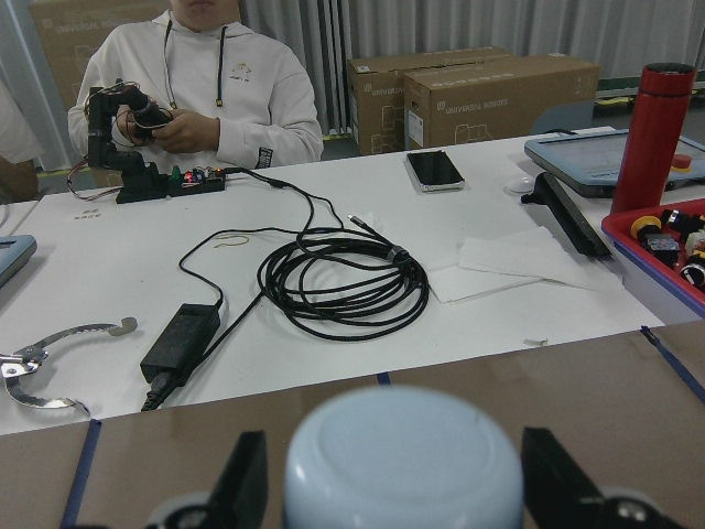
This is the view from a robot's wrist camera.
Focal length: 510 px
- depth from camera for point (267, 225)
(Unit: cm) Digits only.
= 83.6
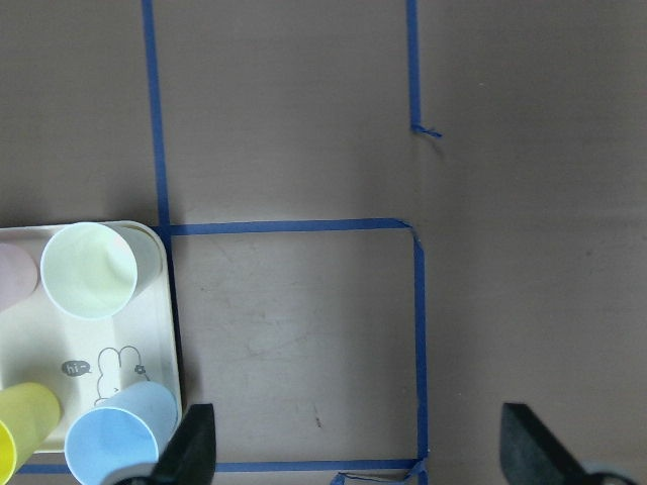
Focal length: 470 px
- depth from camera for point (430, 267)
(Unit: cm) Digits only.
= 44.8
